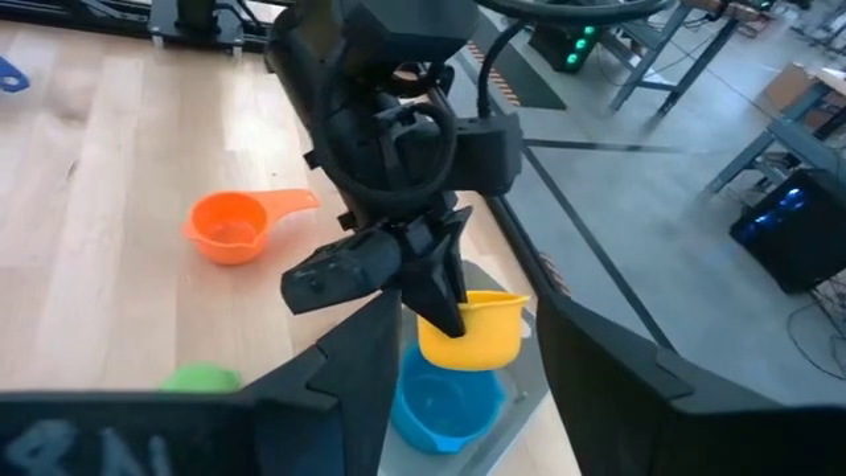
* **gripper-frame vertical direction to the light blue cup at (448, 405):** down
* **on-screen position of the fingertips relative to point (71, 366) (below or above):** above
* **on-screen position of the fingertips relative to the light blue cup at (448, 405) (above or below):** above
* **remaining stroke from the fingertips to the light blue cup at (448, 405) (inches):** 7.7
